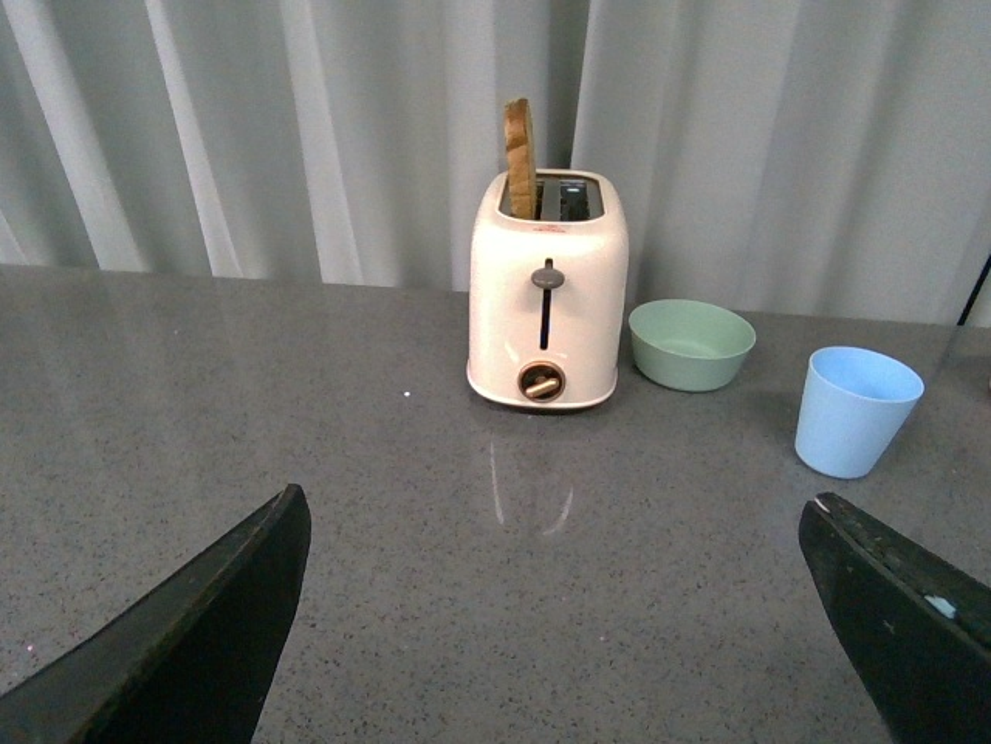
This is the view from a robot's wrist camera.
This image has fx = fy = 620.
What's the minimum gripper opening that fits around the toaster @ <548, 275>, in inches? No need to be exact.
5in
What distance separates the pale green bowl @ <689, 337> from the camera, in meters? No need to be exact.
0.66m
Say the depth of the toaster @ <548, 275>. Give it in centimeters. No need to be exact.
46cm
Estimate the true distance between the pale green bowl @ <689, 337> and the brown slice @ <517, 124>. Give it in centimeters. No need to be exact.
30cm
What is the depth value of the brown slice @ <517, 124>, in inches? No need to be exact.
20in
